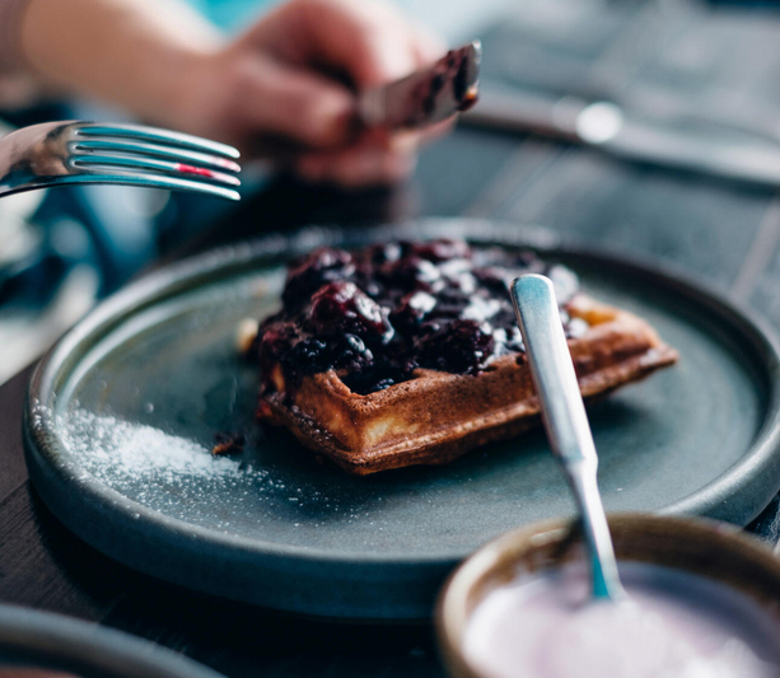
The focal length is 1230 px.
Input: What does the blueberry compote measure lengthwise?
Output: 0.101 m
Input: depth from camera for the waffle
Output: 0.377 m
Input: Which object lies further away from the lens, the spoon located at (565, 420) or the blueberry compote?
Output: The blueberry compote
